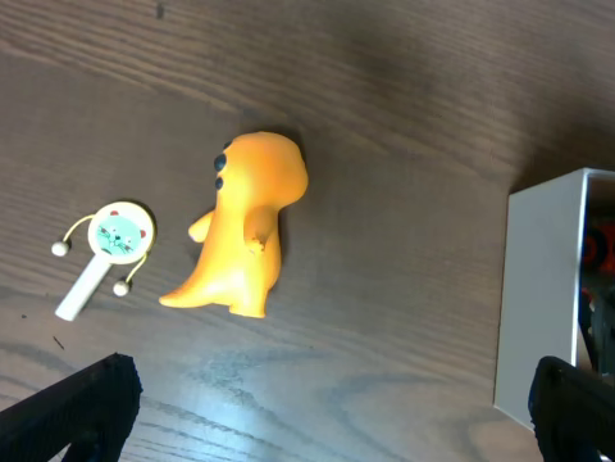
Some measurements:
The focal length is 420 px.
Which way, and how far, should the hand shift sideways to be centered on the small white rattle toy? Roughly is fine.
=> 17 centimeters left.
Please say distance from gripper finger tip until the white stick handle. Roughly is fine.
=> Approximately 30 centimeters.
